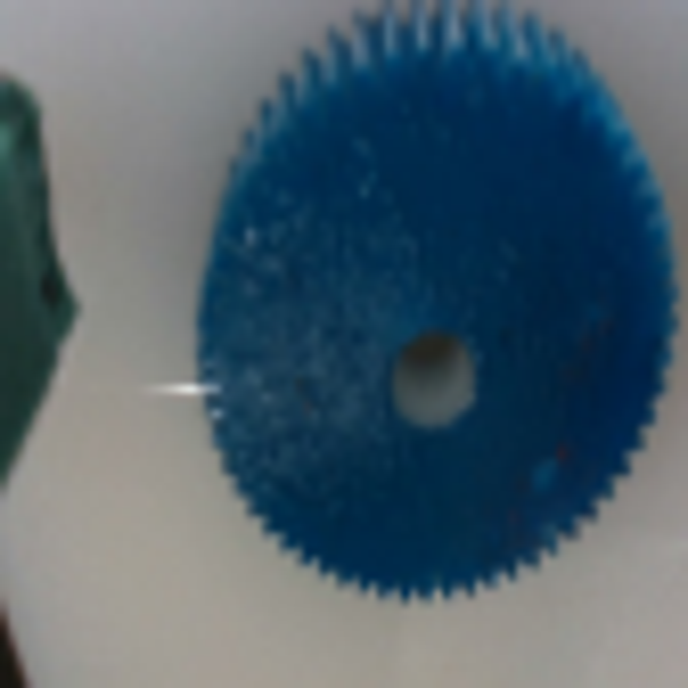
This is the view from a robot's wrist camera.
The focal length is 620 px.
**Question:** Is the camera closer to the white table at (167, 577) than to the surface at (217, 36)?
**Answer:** No

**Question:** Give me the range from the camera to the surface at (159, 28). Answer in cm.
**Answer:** 25.4 cm

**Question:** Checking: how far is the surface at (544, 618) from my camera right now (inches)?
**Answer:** 13.1 in

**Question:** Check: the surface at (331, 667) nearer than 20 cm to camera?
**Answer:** No

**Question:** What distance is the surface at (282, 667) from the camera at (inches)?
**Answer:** 14.2 in

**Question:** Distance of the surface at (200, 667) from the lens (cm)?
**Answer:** 37.4 cm

